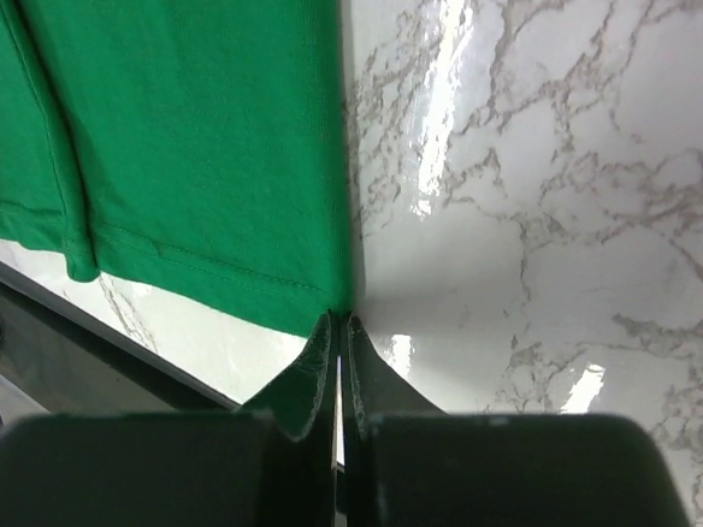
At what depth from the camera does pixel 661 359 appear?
4.16 inches

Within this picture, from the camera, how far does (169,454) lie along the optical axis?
3.2 centimetres

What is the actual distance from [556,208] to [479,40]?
3.9 cm

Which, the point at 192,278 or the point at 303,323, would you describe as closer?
the point at 303,323

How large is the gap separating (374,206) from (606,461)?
10.0cm

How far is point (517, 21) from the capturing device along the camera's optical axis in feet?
0.294

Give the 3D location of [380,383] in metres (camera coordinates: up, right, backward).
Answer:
(-0.023, 0.006, -0.091)

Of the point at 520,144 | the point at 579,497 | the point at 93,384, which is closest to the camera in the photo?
the point at 579,497

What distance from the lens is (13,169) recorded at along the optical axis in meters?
0.219

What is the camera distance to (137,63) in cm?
14.7

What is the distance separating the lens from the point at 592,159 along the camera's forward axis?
94 mm

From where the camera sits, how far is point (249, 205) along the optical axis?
0.151m

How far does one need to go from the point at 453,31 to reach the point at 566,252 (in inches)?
2.11

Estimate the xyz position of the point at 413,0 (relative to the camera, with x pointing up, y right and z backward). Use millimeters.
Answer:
(55, 13, -97)

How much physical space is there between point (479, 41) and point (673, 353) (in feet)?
0.261

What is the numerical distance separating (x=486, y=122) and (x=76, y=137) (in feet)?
0.530

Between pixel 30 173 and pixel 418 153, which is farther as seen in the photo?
pixel 30 173

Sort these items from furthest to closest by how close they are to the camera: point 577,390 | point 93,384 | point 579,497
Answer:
point 93,384 > point 577,390 > point 579,497

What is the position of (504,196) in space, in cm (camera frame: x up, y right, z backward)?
(1.5, 3.5, -10.7)

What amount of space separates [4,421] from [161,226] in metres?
0.441

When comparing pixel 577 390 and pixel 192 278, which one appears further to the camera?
pixel 192 278

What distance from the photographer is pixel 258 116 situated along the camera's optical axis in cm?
13.2

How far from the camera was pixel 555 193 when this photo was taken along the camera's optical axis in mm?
101
